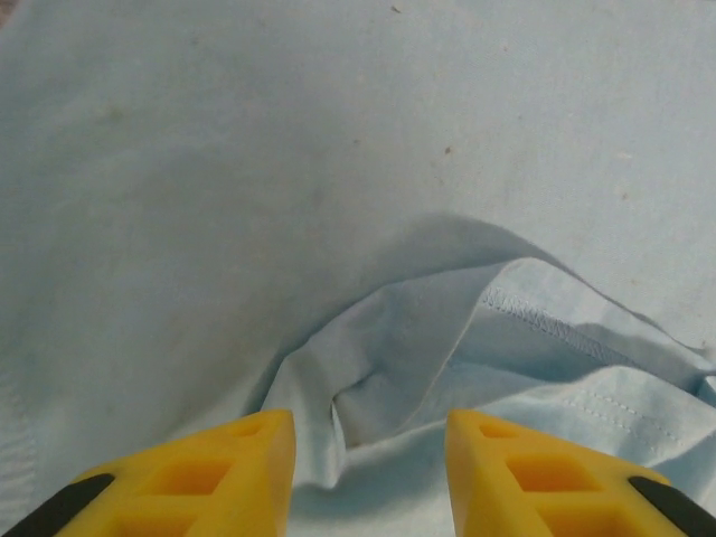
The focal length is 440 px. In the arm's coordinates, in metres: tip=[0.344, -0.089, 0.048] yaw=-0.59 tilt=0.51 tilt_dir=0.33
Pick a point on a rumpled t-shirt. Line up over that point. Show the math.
Rumpled t-shirt: at (225, 201)
Spot straight below the gripper: (335, 392)
Error right in the picture ≈ -0.028 m
Error up in the picture ≈ 0.051 m
Picture right, in the arm's axes = (cos(yaw), sin(yaw)) = (cos(-0.59), sin(-0.59)) = (0.831, -0.556)
Picture up, in the arm's axes = (-sin(yaw), cos(yaw)) = (0.556, 0.831)
Move = error right * picture right + error up * picture up = -0.028 * (0.831, -0.556) + 0.051 * (0.556, 0.831) = (0.005, 0.058) m
New position = tip + move = (0.344, -0.089) + (0.005, 0.058) = (0.349, -0.031) m
Distance to move = sqrt(0.005^2 + 0.058^2) = 0.058 m
Lined up before moving (within 0.02 m)? 0.058 >= 0.02, so no
